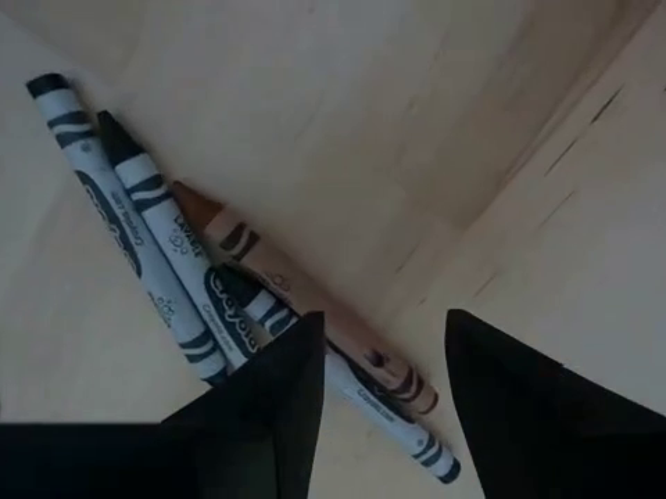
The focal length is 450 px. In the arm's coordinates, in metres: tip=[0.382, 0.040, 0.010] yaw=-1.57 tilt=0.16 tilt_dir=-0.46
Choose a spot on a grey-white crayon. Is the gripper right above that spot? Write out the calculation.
Grey-white crayon: at (50, 89)
Where the gripper would land: (379, 308)
Gap right in the picture ≈ -0.078 m
Gap up in the picture ≈ 0.056 m
Picture right, in the arm's axes = (cos(yaw), sin(yaw)) = (cos(-1.57), sin(-1.57)) = (0.001, -1.000)
Picture up, in the arm's axes = (-sin(yaw), cos(yaw)) = (1.000, 0.001)
Move = gap right × picture right + gap up × picture up = -0.078 × (0.001, -1.000) + 0.056 × (1.000, 0.001) = (0.056, 0.078) m
Goal = tip + move = (0.382, 0.040) + (0.056, 0.078) = (0.438, 0.118) m
Length of the move = √(0.056² + 0.078²) = 0.096 m
Lined up (within 0.02 m)? 0.096 ≥ 0.02, so no
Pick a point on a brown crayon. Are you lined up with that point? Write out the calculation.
Brown crayon: at (210, 216)
Where the gripper would land: (379, 308)
Gap right in the picture ≈ -0.043 m
Gap up in the picture ≈ 0.026 m
Picture right, in the arm's axes = (cos(yaw), sin(yaw)) = (cos(-1.57), sin(-1.57)) = (0.001, -1.000)
Picture up, in the arm's axes = (-sin(yaw), cos(yaw)) = (1.000, 0.001)
Move = gap right × picture right + gap up × picture up = -0.043 × (0.001, -1.000) + 0.026 × (1.000, 0.001) = (0.026, 0.043) m
Goal = tip + move = (0.382, 0.040) + (0.026, 0.043) = (0.408, 0.083) m
Length of the move = √(0.026² + 0.043²) = 0.050 m
Lined up (within 0.02 m)? 0.050 ≥ 0.02, so no
